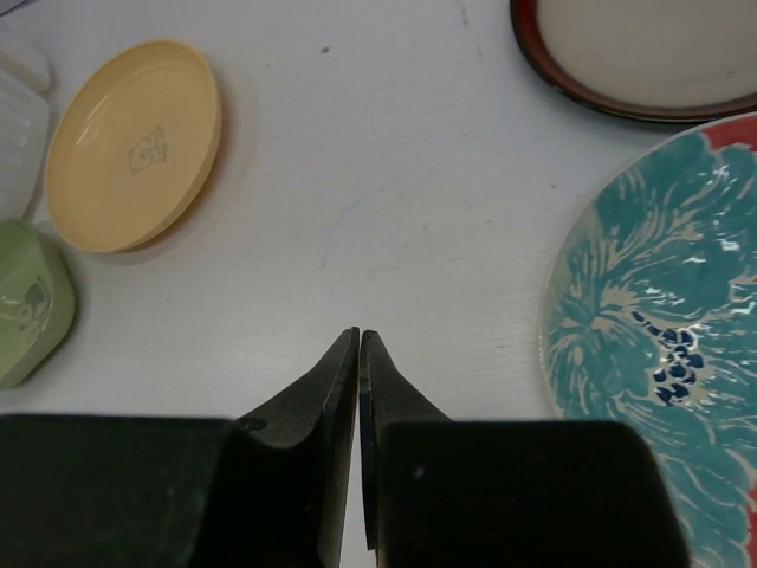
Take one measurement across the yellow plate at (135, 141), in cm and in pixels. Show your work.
True size ≈ 19.6 cm
Edges: (71, 242), (198, 52)
Size in pixels = sqrt((198 - 71)^2 + (242 - 52)^2) = 229 px
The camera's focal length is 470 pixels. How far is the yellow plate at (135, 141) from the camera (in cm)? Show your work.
Depth = focal length * true size / size in pixels = 470 * 19.6 / 229 = 40.2 cm
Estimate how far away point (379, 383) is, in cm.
9.8
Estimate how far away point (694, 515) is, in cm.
20.4
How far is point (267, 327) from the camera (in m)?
0.332
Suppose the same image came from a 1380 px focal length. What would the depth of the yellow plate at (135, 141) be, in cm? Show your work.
Depth = focal length * true size / size in pixels = 1380 * 19.6 / 229 = 118.1 cm
